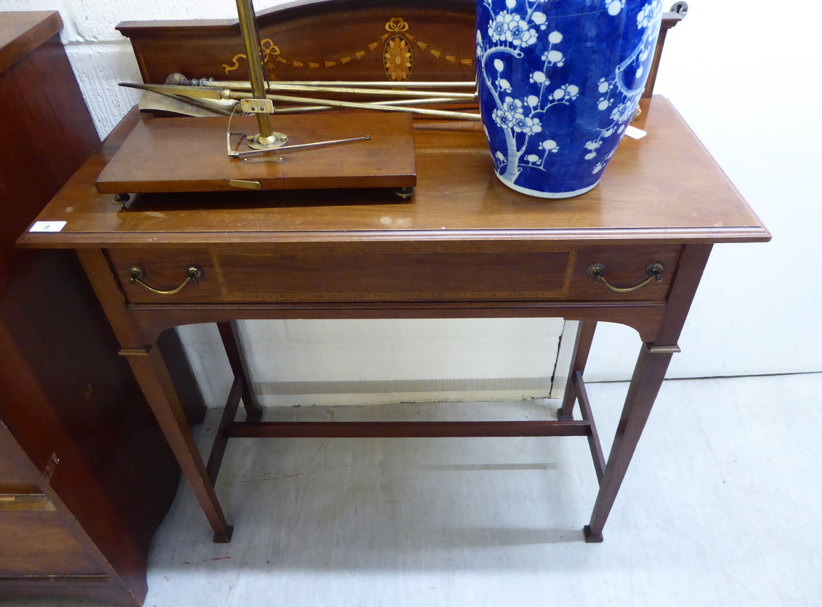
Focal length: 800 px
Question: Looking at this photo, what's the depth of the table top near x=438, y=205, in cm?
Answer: 97.2 cm.

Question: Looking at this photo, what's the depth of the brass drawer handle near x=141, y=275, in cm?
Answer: 99.4 cm.

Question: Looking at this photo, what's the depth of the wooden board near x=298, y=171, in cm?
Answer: 96.4 cm.

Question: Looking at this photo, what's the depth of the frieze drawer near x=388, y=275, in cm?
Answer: 99.4 cm.

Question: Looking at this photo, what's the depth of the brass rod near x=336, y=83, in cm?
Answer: 113.3 cm.

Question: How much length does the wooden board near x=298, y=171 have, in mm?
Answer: 377 mm.

